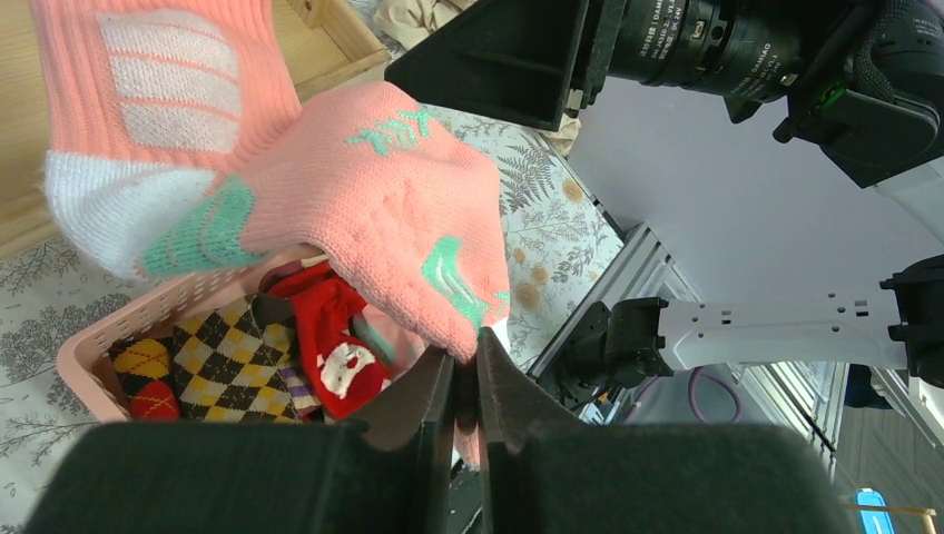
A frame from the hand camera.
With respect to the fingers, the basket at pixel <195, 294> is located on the left.
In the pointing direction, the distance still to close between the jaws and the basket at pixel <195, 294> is 157 mm.
